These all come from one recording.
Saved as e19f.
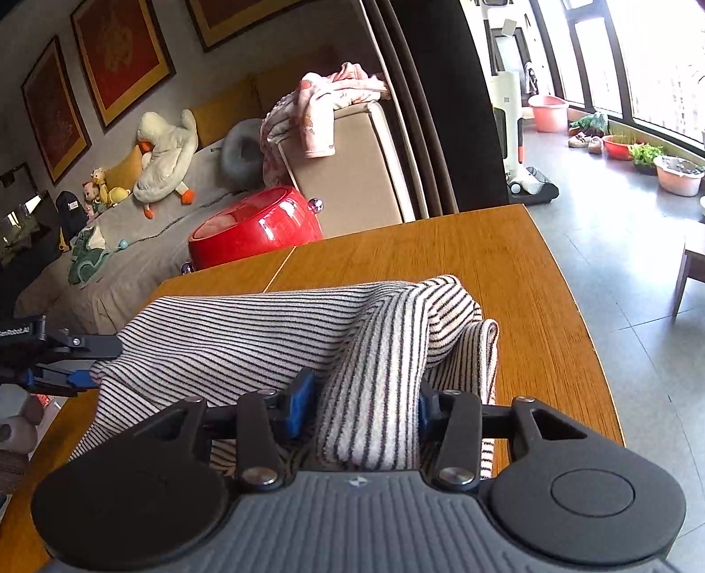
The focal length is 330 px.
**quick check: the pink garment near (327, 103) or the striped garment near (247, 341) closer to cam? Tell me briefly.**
The striped garment.

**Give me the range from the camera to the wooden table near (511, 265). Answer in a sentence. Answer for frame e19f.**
I'd estimate 239 mm.

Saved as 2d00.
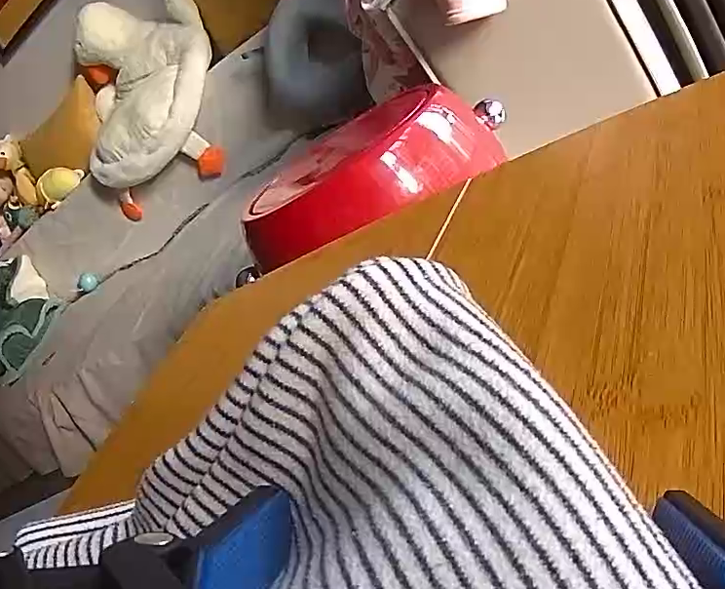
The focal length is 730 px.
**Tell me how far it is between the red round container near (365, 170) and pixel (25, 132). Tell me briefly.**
Best guess: 2046 mm.

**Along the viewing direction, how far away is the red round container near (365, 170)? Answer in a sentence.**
I'd estimate 584 mm.

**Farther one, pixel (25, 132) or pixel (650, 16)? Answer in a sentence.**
Pixel (25, 132) is deeper.

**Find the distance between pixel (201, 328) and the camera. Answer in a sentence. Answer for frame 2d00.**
The camera is 568 mm from pixel (201, 328).

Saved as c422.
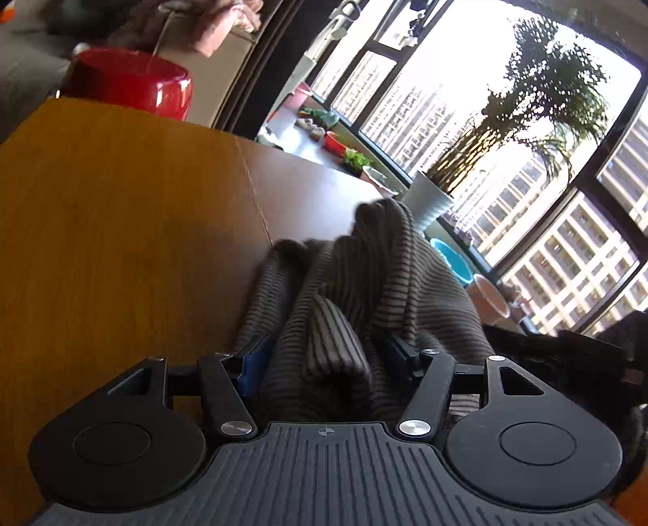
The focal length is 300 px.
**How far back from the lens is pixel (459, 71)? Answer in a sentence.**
The depth is 2030 mm.

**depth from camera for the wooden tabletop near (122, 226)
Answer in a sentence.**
That's 175 mm.

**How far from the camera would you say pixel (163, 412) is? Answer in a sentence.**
It's about 61 mm away.

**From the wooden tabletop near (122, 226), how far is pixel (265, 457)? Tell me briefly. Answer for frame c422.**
~190 mm

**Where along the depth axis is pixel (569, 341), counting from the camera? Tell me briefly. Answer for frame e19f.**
Close to 161 mm.

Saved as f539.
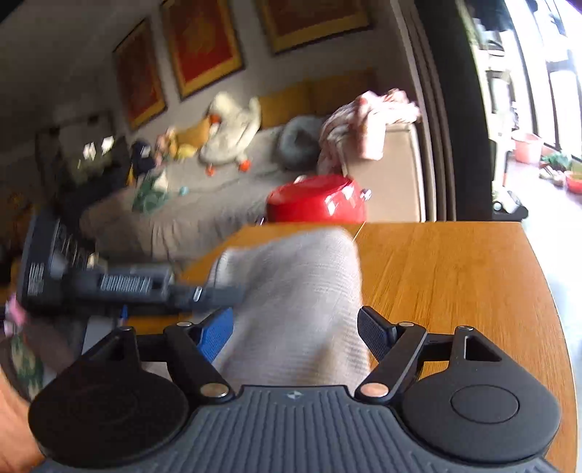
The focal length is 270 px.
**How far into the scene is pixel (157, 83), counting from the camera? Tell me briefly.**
1932 mm.

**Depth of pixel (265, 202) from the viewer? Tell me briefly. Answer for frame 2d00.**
Depth: 694 mm.

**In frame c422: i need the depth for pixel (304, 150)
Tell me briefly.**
Looks like 2266 mm.

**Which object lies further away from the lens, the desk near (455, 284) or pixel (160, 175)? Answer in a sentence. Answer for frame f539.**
I think pixel (160, 175).

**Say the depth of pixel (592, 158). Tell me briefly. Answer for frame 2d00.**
Roughly 359 mm from the viewpoint.

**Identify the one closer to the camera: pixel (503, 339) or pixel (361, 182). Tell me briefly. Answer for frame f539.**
pixel (503, 339)

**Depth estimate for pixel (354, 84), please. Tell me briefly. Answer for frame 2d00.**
1420 mm, roughly.

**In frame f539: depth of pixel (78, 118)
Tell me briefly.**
About 2063 mm.

